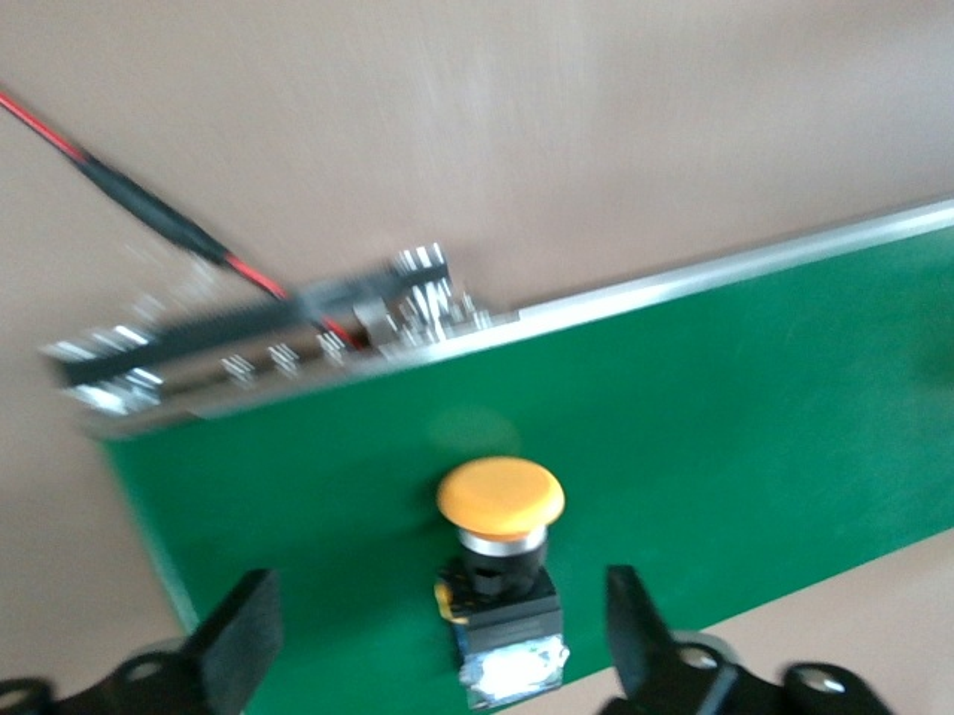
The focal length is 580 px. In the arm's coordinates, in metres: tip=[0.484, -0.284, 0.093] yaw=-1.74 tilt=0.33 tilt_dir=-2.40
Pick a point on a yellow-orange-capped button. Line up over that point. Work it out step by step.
Yellow-orange-capped button: at (498, 498)
Spot straight below the gripper: (423, 517)
Gap right in the picture ~ 0.022 m
Gap up in the picture ~ 0.012 m
Picture right, in the arm's axes = (cos(yaw), sin(yaw)) = (cos(-1.74), sin(-1.74)) = (-0.168, -0.986)
Picture up, in the arm's axes = (-sin(yaw), cos(yaw)) = (0.986, -0.168)
Move = gap right * picture right + gap up * picture up = 0.022 * (-0.168, -0.986) + 0.012 * (0.986, -0.168) = (0.008, -0.024) m
Goal = tip + move = (0.484, -0.284) + (0.008, -0.024) = (0.492, -0.308) m
Distance to move = sqrt(0.008**2 + (-0.024)**2) = 0.025 m
Already lined up (within 0.02 m)? 0.025 >= 0.02, so no
